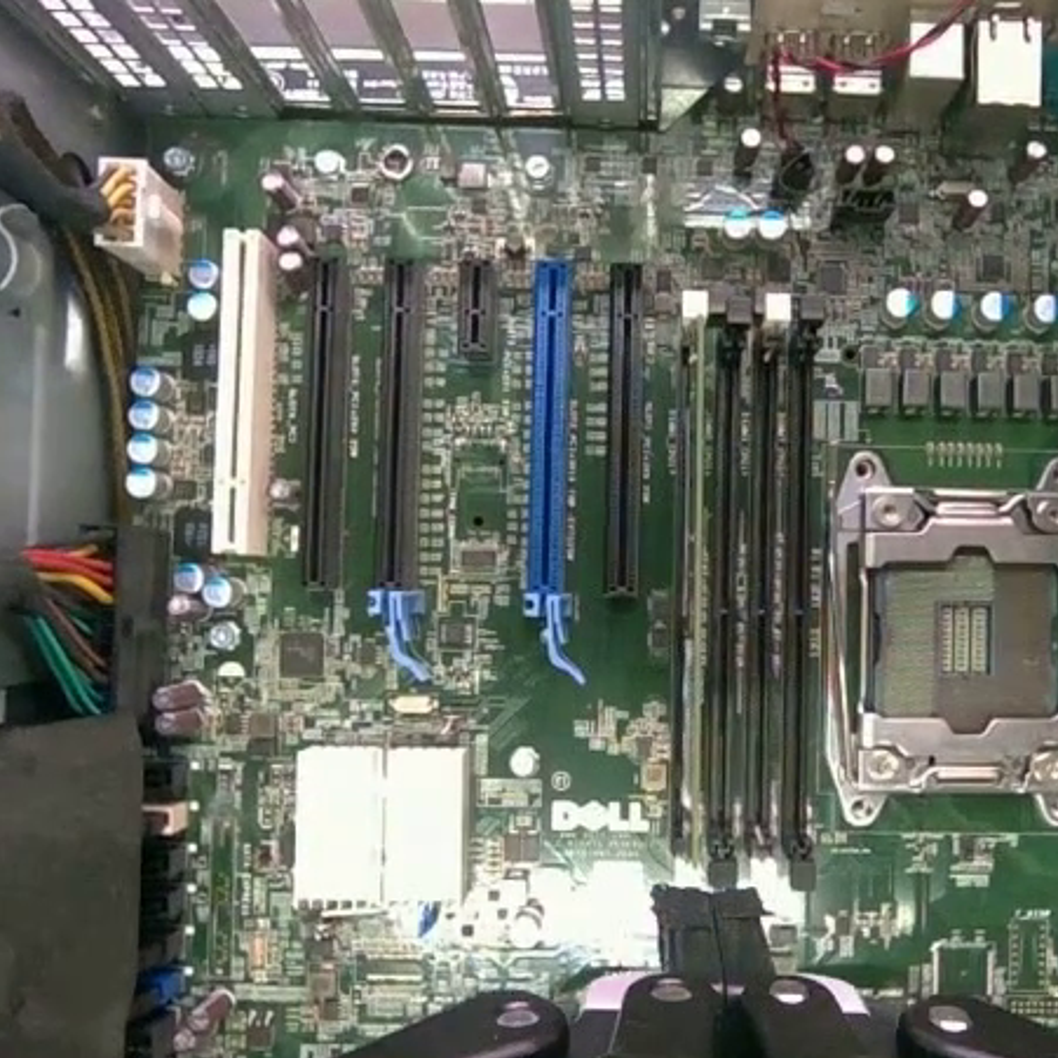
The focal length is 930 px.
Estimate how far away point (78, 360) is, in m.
0.241
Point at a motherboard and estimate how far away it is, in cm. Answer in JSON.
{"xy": [653, 505], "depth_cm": 25.7}
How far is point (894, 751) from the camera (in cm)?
25.2
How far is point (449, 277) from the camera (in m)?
0.258
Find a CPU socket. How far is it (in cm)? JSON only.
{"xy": [965, 627], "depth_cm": 25.6}
